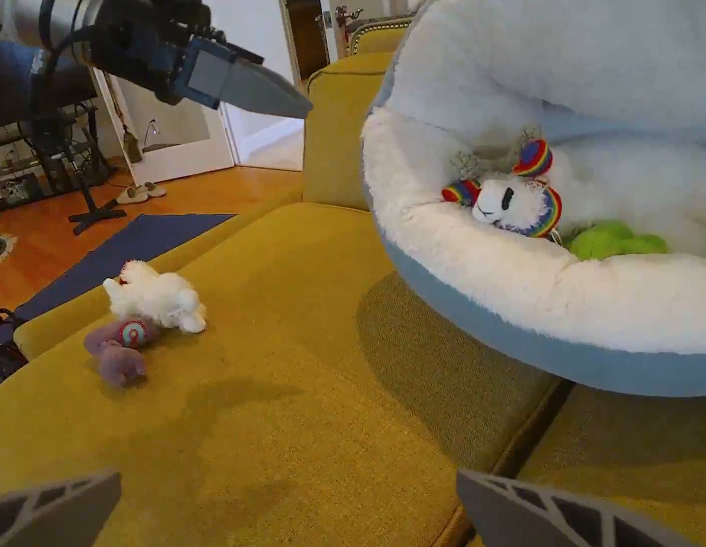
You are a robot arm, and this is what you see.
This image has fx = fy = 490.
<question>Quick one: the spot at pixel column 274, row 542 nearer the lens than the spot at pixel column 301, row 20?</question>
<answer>Yep</answer>
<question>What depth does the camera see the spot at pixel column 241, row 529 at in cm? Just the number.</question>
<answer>34.9</answer>
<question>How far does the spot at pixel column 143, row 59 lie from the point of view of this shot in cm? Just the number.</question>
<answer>34.4</answer>
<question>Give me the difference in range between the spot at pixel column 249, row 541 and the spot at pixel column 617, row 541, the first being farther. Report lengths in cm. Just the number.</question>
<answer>27.1</answer>
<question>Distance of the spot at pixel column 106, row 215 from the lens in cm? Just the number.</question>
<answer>311.3</answer>
